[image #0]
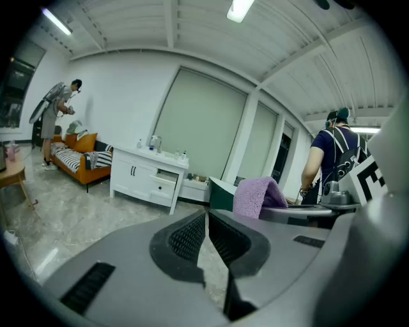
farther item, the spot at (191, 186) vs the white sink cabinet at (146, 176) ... the spot at (191, 186)
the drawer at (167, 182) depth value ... 0.96 m
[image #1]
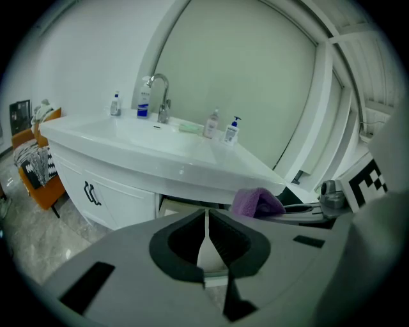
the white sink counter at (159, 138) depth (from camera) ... 0.49 m
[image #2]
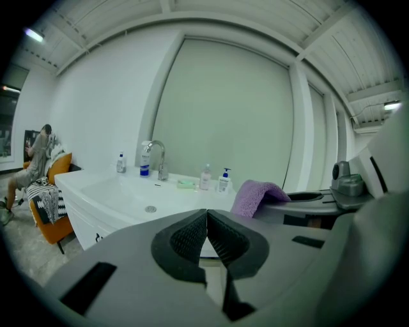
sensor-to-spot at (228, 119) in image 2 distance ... 0.86 m
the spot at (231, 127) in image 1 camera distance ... 0.51 m
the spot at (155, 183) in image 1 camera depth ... 0.24 m
